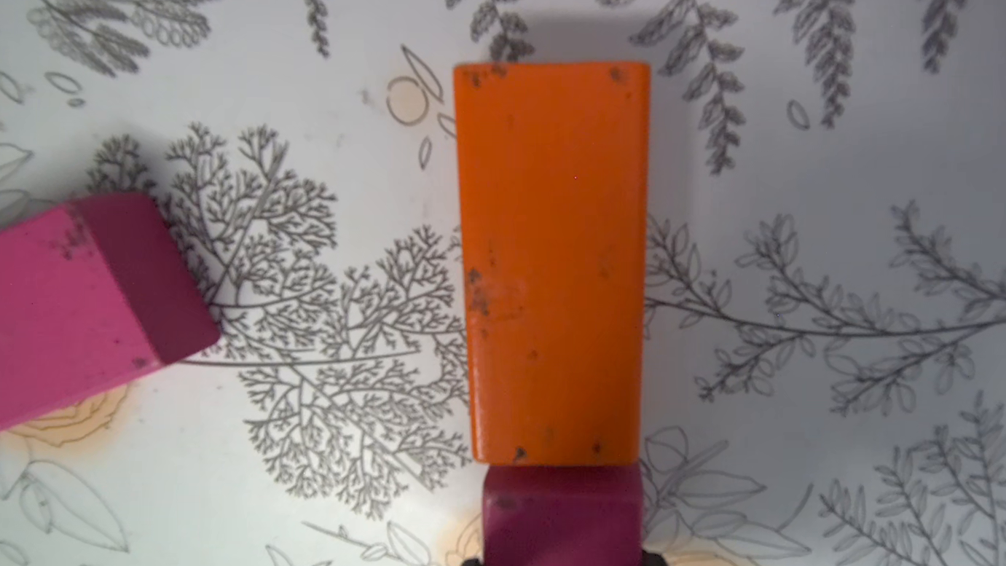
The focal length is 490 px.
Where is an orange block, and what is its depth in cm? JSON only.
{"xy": [581, 264], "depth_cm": 7.5}
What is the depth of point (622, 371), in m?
0.079
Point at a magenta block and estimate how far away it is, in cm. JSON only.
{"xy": [562, 516], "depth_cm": 8.3}
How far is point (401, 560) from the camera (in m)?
0.106
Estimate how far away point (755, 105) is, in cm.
8.5
